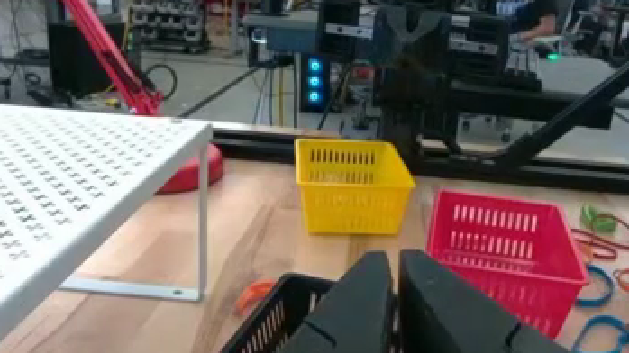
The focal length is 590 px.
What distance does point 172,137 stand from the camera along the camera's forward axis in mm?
377

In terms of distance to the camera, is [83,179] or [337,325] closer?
[337,325]

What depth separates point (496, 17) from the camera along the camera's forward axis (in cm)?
56.3

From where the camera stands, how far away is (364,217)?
1.855 feet

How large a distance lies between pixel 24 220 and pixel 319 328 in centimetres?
21.4

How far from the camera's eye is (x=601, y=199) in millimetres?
704

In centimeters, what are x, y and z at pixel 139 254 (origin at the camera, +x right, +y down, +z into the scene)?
(-15.1, 6.8, 51.6)

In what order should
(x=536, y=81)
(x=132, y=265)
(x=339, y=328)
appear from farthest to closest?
(x=536, y=81)
(x=132, y=265)
(x=339, y=328)

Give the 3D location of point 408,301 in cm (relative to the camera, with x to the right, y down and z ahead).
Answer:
(1.5, 2.0, 9.5)

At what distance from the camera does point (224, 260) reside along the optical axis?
20.18 inches

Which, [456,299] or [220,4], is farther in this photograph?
[220,4]

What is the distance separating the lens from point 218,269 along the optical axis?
49.8cm

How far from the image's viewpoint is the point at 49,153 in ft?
1.093

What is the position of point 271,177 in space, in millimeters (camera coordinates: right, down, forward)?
(-52, 1, 721)

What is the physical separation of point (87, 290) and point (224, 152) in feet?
1.191

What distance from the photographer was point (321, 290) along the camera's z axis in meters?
0.381

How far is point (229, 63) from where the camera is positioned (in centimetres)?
416.7

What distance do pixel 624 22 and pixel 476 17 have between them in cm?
379.7

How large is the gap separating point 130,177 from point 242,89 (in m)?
3.852

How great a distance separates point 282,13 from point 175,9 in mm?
3022

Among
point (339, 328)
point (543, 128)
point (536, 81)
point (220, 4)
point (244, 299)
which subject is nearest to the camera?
point (339, 328)

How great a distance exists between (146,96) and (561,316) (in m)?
0.499
